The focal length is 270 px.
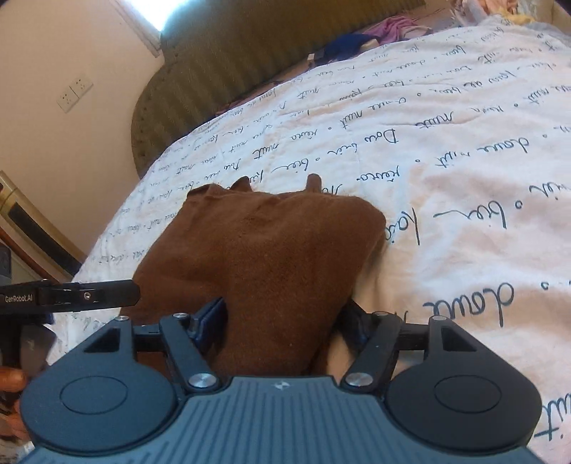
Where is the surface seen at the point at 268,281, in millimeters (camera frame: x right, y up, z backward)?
(-7, -20, -130)

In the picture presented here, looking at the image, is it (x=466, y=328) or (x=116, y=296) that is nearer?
(x=466, y=328)

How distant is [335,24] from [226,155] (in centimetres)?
120.3

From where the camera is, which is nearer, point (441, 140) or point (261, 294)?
point (261, 294)

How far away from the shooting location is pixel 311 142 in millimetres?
313

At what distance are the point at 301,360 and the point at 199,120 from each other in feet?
3.623

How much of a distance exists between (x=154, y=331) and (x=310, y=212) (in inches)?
3.90

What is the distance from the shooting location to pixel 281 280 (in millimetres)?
127

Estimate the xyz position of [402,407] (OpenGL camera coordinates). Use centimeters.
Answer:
(2.6, -3.6, -4.5)

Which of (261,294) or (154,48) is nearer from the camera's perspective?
(261,294)

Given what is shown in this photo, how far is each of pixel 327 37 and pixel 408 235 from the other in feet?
4.480

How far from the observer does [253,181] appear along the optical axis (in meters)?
0.322

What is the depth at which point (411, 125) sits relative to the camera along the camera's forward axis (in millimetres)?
229

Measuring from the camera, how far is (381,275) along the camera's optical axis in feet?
0.479

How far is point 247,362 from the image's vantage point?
11.2 centimetres

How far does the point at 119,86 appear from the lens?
804mm

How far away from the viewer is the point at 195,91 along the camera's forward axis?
3.068 feet
